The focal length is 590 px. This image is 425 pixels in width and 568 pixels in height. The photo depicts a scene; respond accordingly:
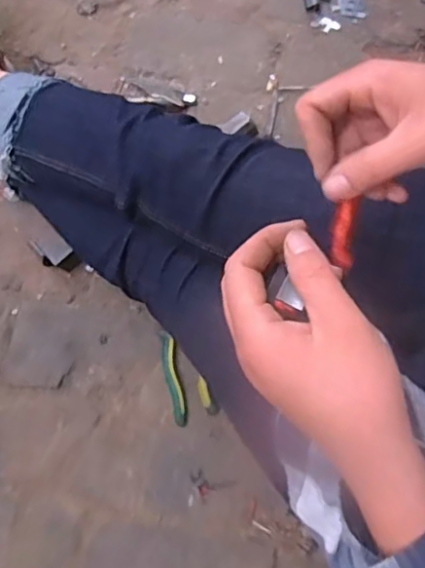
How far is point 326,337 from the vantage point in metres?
0.28

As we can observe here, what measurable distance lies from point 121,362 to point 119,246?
220 mm

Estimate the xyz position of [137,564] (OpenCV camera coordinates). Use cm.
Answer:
(-8.4, 32.3, 78.3)

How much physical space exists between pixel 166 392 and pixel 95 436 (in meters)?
0.10

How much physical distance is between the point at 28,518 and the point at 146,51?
0.65m

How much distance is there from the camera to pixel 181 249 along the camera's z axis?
614 millimetres

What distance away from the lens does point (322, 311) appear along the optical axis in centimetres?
28.6

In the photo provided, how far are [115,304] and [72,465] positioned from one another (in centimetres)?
20.2

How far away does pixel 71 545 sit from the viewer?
2.592ft

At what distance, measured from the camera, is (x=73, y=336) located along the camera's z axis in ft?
2.71

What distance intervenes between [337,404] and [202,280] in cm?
34.6

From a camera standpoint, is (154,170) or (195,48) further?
(195,48)

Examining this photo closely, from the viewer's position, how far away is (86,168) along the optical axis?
0.61m

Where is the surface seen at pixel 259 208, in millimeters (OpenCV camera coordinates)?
(43, -71, 525)

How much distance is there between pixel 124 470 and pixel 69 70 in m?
0.56

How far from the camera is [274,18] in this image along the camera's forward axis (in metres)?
0.85

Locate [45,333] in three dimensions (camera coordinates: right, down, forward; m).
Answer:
(-0.219, 0.057, 0.830)

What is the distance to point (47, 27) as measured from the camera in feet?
2.83

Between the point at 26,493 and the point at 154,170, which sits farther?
the point at 26,493

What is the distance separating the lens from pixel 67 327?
2.718 ft
